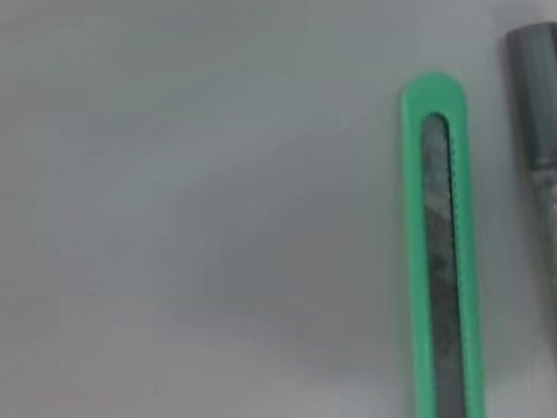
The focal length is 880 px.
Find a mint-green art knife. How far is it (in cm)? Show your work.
Pixel: (437, 173)
Opposite edges: (408, 257), (472, 254)
Size in pixels = sqrt((472 - 408)^2 + (257 - 254)^2) = 64 px
Real size ≈ 1.4 cm
Depth = focal length * real size / size in pixels = 880 * 1.4 / 64 = 19.2 cm
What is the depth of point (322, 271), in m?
0.208
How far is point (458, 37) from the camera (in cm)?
21.2
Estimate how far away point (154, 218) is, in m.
0.212
